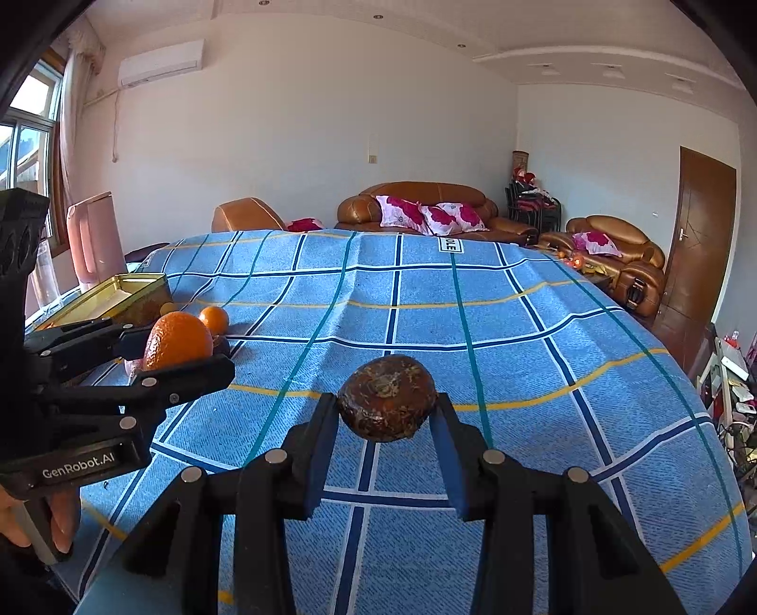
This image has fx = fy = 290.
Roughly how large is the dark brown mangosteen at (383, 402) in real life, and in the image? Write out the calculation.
True span ≈ 3.8 cm
Edge pixels: (354, 432), (422, 364)
Span in the image = √((422 - 354)² + (432 - 364)²) = 96 px
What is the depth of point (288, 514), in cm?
6.3
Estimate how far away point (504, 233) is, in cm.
284.0
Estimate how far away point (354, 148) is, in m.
2.498
